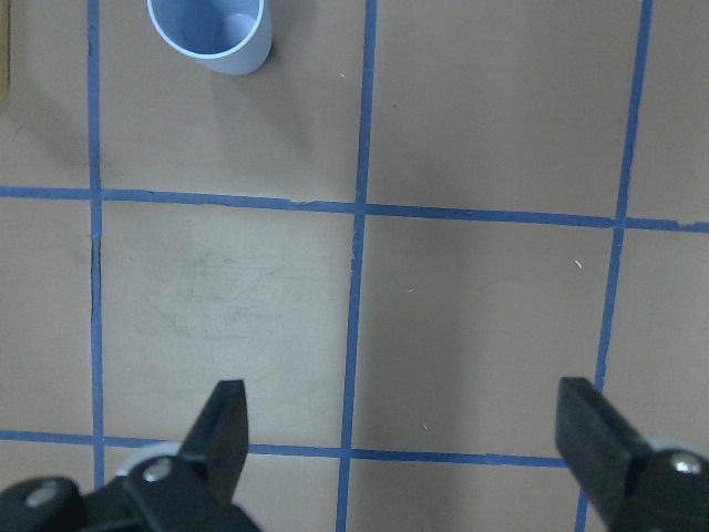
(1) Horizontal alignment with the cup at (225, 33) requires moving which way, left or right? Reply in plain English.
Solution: The side of the gripper that the cup at (225, 33) is on is the left.
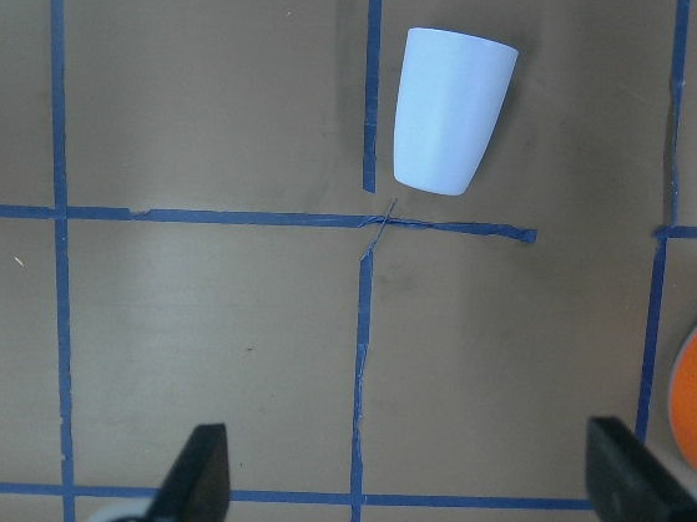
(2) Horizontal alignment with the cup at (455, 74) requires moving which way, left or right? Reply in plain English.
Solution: The side of the gripper that the cup at (455, 74) is on is the right.
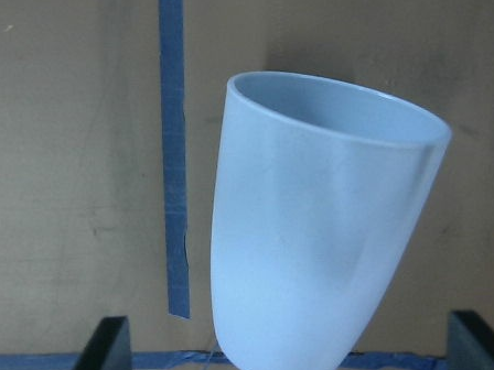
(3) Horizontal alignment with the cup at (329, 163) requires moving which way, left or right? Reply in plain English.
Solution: The side of the gripper that the cup at (329, 163) is on is the right.
